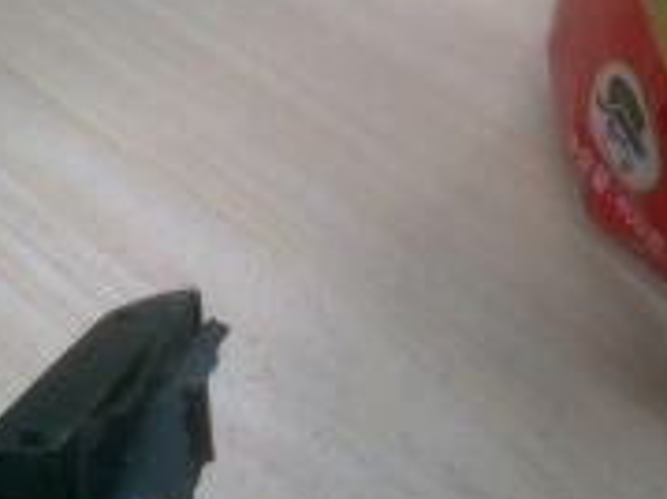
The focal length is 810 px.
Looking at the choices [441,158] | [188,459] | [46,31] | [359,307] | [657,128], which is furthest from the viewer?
[46,31]

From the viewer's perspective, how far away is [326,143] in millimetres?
183

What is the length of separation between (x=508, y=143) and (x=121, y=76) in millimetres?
91

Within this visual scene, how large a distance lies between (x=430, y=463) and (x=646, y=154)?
6.4 cm

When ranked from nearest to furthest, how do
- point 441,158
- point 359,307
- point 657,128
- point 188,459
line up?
point 188,459 < point 657,128 < point 359,307 < point 441,158

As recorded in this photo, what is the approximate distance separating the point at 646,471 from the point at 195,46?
14.0 centimetres

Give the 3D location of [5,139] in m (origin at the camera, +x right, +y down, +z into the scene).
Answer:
(-0.069, -0.023, 0.181)

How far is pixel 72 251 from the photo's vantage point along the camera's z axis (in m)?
0.164

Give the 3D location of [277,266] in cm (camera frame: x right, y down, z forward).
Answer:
(-1.1, 0.3, 16.2)

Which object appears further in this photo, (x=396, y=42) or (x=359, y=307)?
(x=396, y=42)

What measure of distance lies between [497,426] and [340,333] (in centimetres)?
3.4

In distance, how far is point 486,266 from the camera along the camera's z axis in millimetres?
163

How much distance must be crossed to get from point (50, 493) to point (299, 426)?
0.081 meters

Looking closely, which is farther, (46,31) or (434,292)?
(46,31)

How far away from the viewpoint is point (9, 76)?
193mm

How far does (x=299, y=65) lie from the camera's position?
0.198 metres

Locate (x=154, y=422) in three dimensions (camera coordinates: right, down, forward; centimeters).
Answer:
(-1.7, 1.7, 7.8)

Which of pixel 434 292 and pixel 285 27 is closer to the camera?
pixel 434 292

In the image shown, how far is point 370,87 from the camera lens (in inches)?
7.64

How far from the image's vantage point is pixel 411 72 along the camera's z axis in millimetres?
198

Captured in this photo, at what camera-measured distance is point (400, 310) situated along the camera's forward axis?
6.16 inches

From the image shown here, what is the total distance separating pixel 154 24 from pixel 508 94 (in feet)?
0.290

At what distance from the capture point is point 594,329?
154mm
